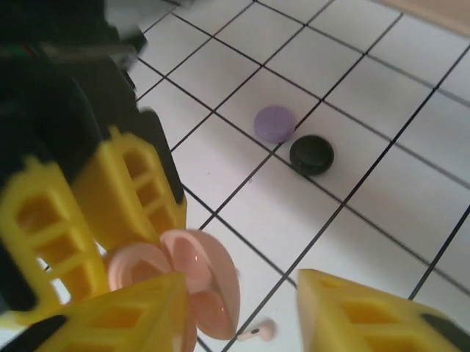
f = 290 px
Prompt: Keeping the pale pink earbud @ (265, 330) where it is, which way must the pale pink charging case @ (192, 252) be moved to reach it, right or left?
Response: right

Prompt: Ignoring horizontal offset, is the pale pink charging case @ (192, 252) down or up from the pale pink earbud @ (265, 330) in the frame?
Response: up

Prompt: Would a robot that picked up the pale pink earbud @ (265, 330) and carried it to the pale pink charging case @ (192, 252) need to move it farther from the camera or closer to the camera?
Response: closer

